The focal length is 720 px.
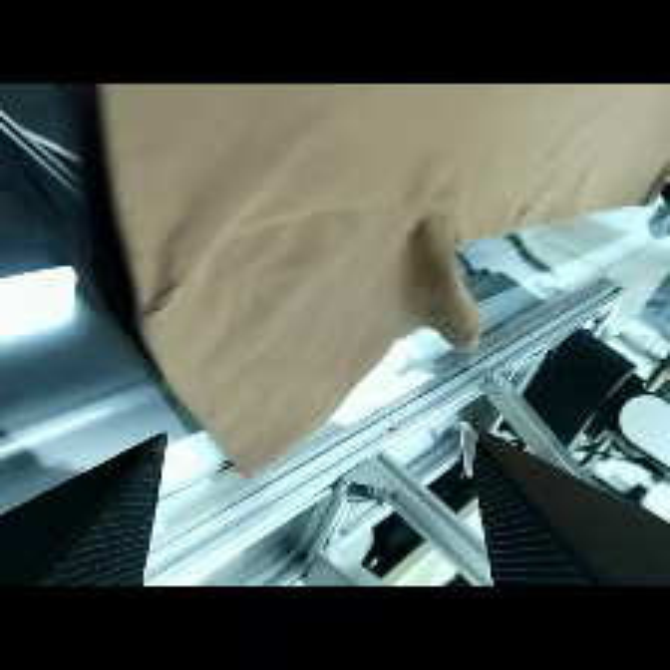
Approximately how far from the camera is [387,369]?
1.577 feet

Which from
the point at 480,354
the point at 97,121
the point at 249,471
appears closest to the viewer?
the point at 97,121

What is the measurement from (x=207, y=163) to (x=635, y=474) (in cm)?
325.2

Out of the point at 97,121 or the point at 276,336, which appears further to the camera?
the point at 276,336

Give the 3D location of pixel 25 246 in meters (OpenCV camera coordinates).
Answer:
(-0.080, -0.028, 0.201)

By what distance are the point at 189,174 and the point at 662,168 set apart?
566mm

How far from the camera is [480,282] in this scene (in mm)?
518

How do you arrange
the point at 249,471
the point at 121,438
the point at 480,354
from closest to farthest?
the point at 121,438 → the point at 249,471 → the point at 480,354

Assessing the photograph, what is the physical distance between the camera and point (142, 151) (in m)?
0.21

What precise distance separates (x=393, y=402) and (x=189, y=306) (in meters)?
0.29

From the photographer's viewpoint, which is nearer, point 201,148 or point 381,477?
point 201,148

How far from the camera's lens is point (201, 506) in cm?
40.2

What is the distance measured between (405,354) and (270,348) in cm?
17.1

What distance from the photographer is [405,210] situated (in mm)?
344

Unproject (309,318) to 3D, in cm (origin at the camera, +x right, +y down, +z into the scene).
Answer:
(-0.1, -1.3, 34.6)

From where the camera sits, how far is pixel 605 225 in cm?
66.0

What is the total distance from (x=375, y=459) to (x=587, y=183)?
0.826 feet

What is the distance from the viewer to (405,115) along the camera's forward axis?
0.29 metres

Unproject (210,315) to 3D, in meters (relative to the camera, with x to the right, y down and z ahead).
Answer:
(-0.040, -0.012, 0.283)

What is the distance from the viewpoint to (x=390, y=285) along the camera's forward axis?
0.39m

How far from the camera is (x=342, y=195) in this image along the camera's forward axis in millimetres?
295

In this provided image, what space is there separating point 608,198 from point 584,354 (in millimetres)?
199

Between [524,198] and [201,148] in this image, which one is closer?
[201,148]
